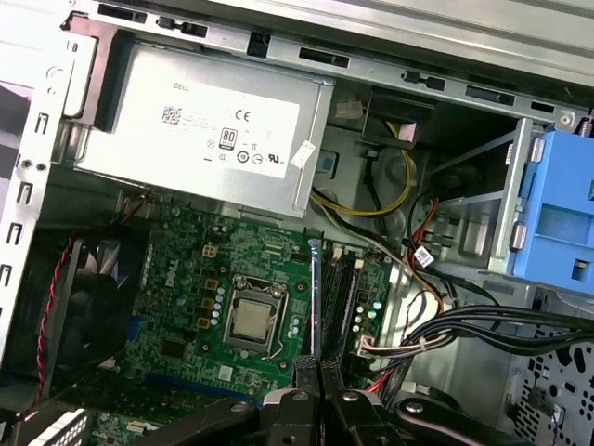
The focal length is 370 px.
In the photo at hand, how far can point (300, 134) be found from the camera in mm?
205

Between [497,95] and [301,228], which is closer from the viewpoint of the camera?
[497,95]

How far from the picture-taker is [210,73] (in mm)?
205

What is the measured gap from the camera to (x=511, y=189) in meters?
0.196

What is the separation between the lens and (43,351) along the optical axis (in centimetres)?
20.1

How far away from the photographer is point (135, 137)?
0.677ft

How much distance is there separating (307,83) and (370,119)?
0.135 ft

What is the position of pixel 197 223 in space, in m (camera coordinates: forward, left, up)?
(0.347, 0.092, 0.003)

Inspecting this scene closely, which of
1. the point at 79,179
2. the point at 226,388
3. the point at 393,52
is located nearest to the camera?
the point at 393,52

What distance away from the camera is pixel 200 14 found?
195mm

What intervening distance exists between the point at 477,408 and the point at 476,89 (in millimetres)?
311

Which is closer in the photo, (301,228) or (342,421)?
(342,421)

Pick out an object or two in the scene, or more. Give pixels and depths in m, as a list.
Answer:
- power supply [203,130]: 0.206 m

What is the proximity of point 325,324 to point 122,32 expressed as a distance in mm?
266

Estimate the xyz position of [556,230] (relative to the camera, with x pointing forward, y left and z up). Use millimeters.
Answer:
(195, -139, -2)

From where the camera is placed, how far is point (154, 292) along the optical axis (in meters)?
0.339

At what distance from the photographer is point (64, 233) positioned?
217 millimetres

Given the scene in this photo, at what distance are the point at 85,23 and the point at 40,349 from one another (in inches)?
7.00
